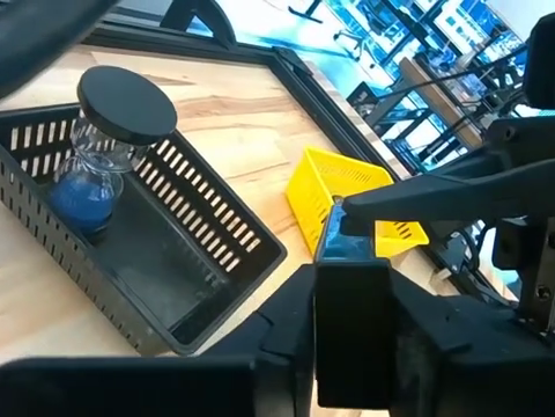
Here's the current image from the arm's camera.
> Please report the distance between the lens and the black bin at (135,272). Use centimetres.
Around 24.9 cm.
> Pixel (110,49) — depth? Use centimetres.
The depth is 38.3 cm.
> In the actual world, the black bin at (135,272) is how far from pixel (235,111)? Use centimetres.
Approximately 26.0 cm.
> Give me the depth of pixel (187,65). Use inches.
The depth is 17.8 in.
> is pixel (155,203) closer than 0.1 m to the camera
no
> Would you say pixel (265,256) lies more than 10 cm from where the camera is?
yes
